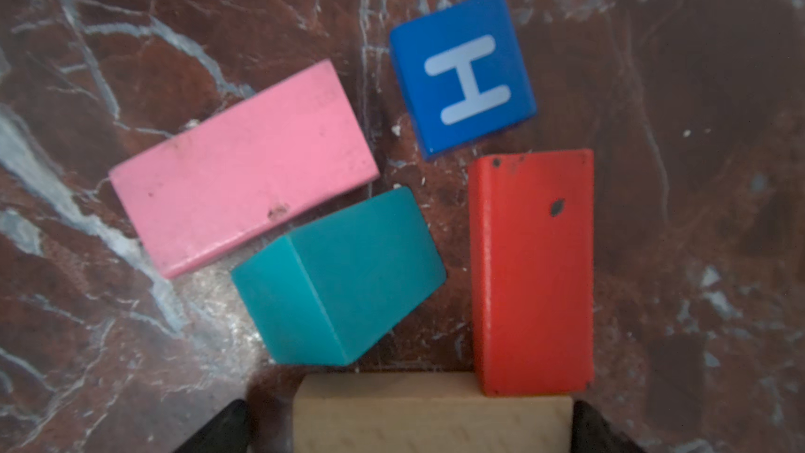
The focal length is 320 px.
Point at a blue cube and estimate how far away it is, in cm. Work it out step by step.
Position in the image: (455, 49)
Opposite edges: (403, 93), (521, 53)
Apparent span = √((521 − 403)² + (93 − 53)²) = 125 px
True span ≈ 3.0 cm
Depth = focal length × true span ÷ apparent span = 320 × 3.0 ÷ 125 = 7.7 cm
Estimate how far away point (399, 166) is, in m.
0.09
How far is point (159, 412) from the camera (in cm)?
9.8
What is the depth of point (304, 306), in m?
0.07
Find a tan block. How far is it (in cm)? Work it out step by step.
Position in the image: (386, 431)
Opposite edges: (293, 433), (570, 429)
Apparent span = √((570 − 293)² + (433 − 429)²) = 277 px
True span ≈ 7.5 cm
Depth = focal length × true span ÷ apparent span = 320 × 7.5 ÷ 277 = 8.7 cm
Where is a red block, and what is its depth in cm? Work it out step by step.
Position in the image: (530, 192)
Opposite edges: (530, 153), (538, 394)
Apparent span = √((538 − 530)² + (394 − 153)²) = 241 px
True span ≈ 6.0 cm
Depth = focal length × true span ÷ apparent span = 320 × 6.0 ÷ 241 = 8.0 cm
